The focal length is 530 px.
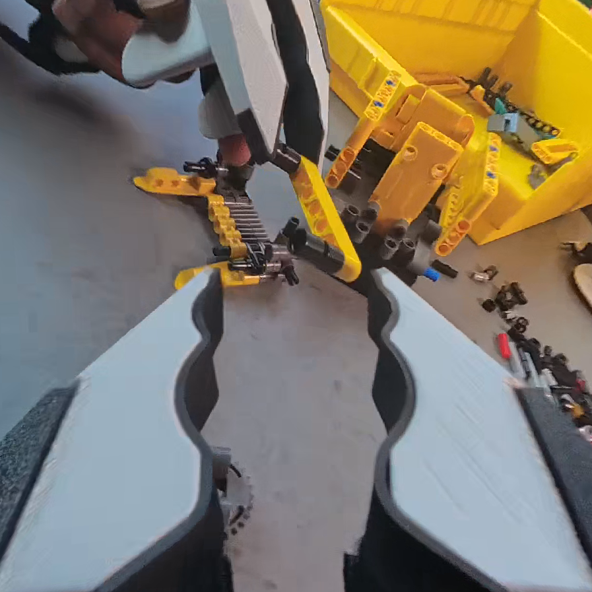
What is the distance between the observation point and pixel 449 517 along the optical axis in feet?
0.23

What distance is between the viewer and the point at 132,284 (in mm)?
219

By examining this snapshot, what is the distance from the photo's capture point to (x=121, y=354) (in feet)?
0.33

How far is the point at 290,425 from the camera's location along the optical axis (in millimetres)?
206

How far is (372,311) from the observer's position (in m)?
0.13

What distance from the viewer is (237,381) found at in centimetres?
20.9

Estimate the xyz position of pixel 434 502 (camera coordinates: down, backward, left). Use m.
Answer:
(0.028, -0.071, -0.019)

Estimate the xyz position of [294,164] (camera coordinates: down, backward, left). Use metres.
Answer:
(-0.044, -0.182, 0.000)

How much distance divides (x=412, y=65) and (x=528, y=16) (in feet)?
0.53

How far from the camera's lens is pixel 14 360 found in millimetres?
178

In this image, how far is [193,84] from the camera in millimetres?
339

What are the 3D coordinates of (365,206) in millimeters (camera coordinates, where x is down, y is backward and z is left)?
(-45, -274, -36)

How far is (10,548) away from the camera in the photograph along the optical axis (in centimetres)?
6.5
